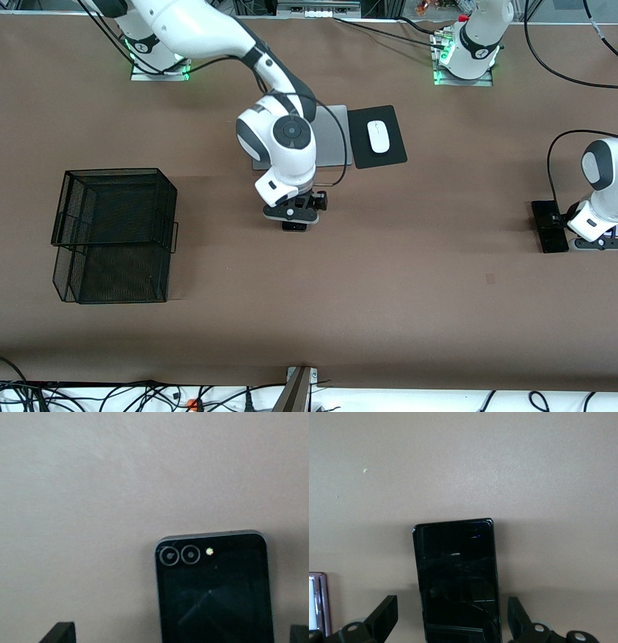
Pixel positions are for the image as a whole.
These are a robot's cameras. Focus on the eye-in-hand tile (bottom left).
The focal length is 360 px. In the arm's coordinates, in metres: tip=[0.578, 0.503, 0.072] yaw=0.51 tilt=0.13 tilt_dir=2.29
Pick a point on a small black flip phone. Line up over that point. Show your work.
Small black flip phone: pixel (214, 599)
Spot straight below the gripper: (194, 597)
Gap right in the image ~ 0.012 m
Gap up in the image ~ -0.002 m
Image right, in the arm's axes = (cos(yaw), sin(yaw)) = (cos(0.51), sin(0.51)) = (0.873, 0.488)
Image up, in the arm's axes = (-sin(yaw), cos(yaw)) = (-0.488, 0.873)
Move = gap right * image right + gap up * image up = 0.012 * (0.873, 0.488) + (-0.002) * (-0.488, 0.873) = (0.011, 0.004) m
Goal = tip + move = (0.578, 0.503) + (0.011, 0.004) = (0.589, 0.507) m
Length of the move = sqrt(0.011**2 + 0.004**2) = 0.012 m
Lined up already (within 0.02 m)? 0.012 < 0.02, so yes
